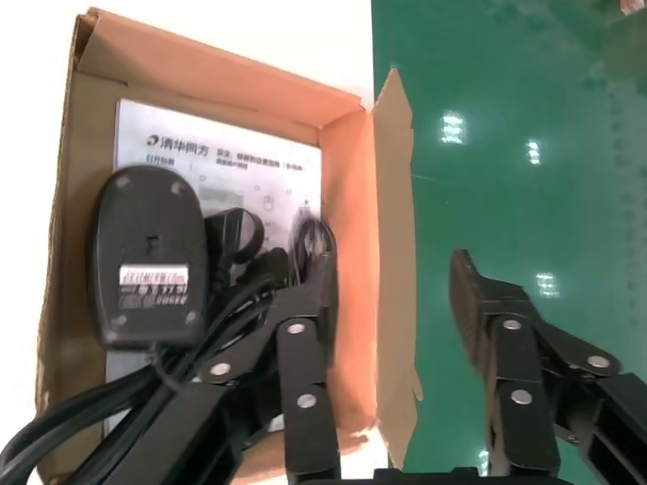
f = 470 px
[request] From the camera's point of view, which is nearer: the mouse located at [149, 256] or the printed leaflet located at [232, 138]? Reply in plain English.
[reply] Checking the mouse located at [149, 256] against the printed leaflet located at [232, 138], the one with less depth is the mouse.
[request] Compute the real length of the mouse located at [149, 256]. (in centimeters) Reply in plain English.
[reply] Measured along its longest side, the mouse located at [149, 256] is about 9.4 cm.
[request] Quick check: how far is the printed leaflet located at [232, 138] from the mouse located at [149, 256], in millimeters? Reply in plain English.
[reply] The Euclidean distance from the printed leaflet located at [232, 138] to the mouse located at [149, 256] measures 107 mm.
